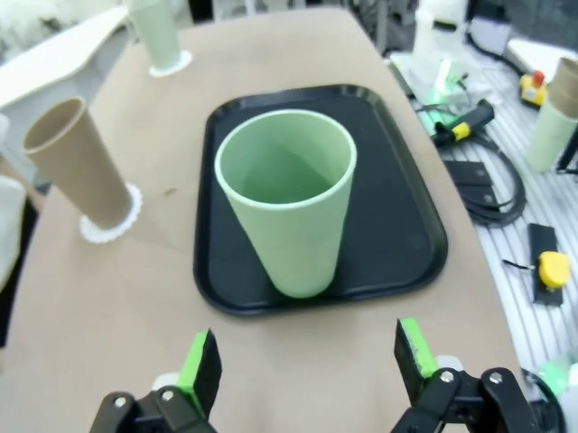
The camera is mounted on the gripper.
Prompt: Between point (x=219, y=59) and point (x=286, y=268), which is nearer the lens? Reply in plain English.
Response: Pretty sure it's point (x=286, y=268).

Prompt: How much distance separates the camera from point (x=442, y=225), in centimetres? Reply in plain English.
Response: It's 32.4 centimeters away.

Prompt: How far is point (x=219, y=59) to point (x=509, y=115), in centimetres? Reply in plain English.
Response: About 68.7 centimeters, straight-line.

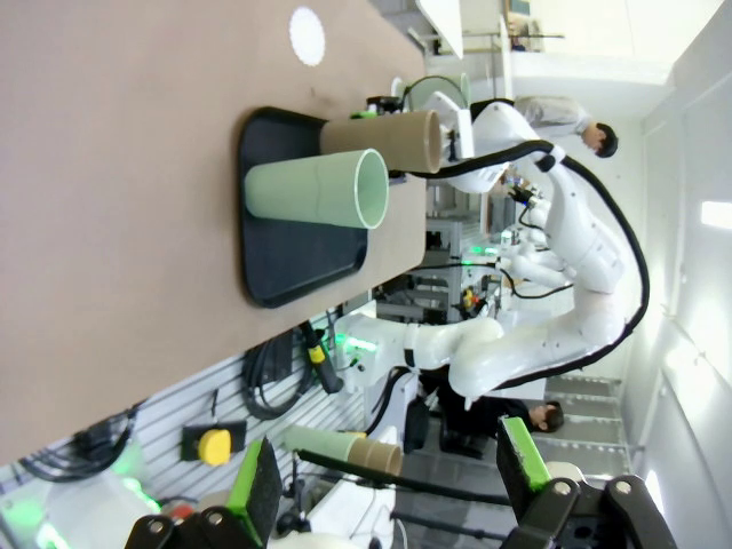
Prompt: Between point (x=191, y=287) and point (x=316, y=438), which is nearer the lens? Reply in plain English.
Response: Pretty sure it's point (x=191, y=287).

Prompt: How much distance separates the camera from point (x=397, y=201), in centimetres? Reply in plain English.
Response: It's 95.1 centimeters away.

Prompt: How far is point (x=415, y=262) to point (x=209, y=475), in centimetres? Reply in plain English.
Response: About 72.2 centimeters, straight-line.

